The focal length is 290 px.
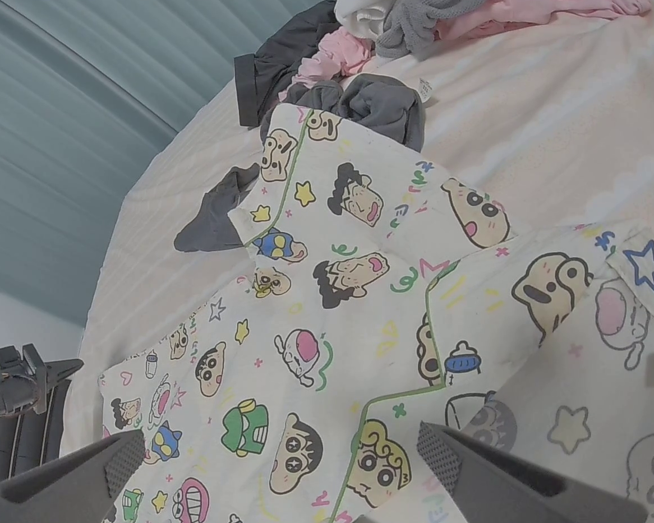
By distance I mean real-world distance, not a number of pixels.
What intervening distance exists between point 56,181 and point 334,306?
1.70 meters

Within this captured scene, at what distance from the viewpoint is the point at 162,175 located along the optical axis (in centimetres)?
78.7

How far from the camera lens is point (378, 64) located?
36.8cm

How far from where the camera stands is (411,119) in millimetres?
255

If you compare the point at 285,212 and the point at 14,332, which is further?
the point at 14,332

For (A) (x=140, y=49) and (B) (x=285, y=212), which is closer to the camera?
(B) (x=285, y=212)

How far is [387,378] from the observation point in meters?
0.17

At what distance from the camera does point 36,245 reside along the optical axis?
1.21 m

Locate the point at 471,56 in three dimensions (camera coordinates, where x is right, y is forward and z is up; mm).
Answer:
(170, 281, 229)

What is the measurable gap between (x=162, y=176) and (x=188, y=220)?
1.415ft

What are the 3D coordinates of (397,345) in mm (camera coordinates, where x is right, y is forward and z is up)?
(45, 177, -51)

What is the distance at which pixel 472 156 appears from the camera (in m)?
0.22

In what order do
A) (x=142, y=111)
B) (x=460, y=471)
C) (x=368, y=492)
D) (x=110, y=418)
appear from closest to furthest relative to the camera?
(x=460, y=471) → (x=368, y=492) → (x=110, y=418) → (x=142, y=111)

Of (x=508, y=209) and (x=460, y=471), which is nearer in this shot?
(x=460, y=471)

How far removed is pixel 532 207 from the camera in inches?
6.82

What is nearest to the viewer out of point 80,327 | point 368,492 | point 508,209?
point 368,492

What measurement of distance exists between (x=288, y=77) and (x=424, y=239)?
1.433 feet

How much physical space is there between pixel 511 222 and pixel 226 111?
2.538 ft

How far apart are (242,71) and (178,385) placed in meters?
0.50

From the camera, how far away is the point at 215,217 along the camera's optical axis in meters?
0.34

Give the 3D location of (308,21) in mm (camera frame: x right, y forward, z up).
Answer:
(-15, 434, 424)

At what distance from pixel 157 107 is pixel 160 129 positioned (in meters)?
0.11

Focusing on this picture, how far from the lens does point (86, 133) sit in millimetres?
1032
